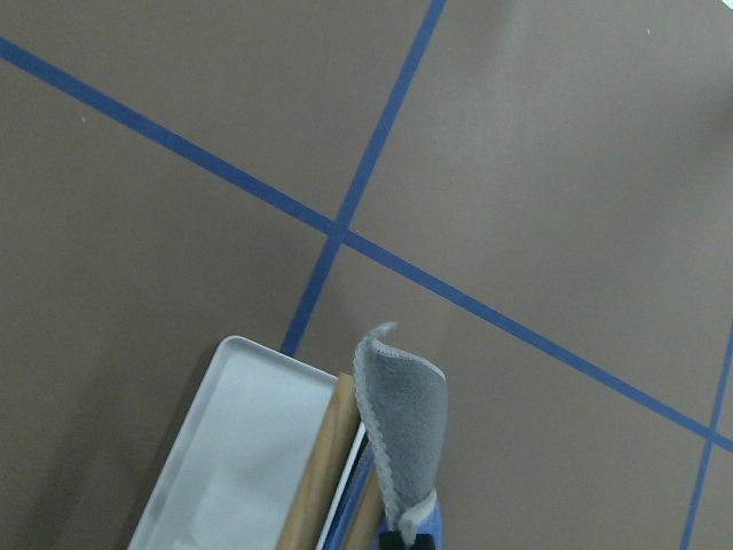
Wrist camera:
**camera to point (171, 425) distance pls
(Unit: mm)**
304 millimetres from the camera.

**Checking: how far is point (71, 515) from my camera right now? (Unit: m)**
Its depth is about 0.282 metres.

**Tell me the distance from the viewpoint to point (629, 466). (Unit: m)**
Maybe 0.445 metres.

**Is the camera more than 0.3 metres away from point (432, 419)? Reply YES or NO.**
NO

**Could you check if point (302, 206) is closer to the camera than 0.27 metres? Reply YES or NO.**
NO

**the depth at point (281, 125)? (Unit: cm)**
About 33.9 centimetres from the camera.

